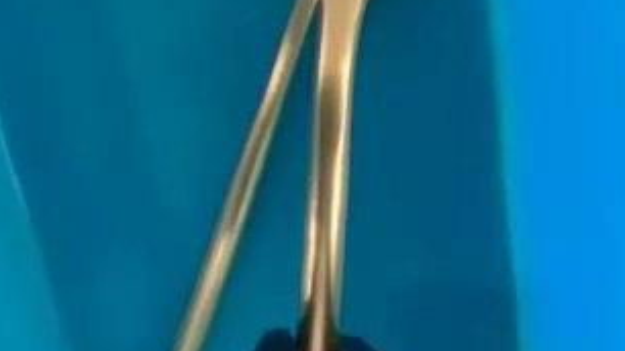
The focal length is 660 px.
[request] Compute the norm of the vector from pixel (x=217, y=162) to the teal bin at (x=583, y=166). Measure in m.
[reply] 0.077
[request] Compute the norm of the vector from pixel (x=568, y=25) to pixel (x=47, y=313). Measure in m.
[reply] 0.128
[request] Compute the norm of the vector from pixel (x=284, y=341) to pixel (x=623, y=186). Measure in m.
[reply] 0.088
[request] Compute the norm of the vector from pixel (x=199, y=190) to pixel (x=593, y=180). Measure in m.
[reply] 0.084
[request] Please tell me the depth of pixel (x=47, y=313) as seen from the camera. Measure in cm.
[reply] 14.8
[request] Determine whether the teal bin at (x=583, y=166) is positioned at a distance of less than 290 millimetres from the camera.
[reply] Yes
